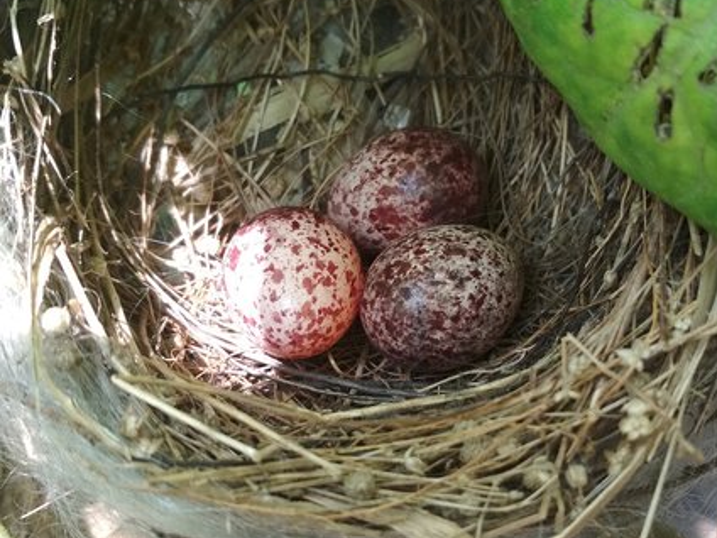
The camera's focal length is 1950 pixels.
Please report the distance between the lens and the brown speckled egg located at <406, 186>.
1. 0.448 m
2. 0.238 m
2
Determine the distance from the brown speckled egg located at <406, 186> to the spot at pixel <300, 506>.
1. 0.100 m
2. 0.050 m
2
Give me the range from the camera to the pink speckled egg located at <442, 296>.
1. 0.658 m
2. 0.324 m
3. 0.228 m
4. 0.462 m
3
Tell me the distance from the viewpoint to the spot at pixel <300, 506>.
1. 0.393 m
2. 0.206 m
2
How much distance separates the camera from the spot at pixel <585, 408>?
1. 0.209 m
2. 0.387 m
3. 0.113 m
1
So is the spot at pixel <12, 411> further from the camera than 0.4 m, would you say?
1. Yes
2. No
2
